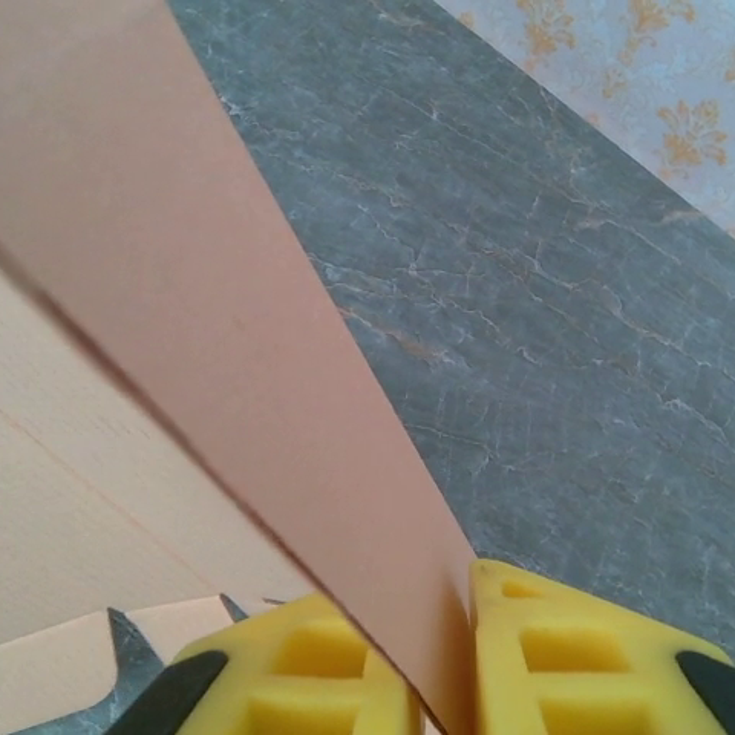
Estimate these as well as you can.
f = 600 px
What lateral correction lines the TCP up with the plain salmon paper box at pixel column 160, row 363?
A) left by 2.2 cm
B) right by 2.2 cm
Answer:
A)
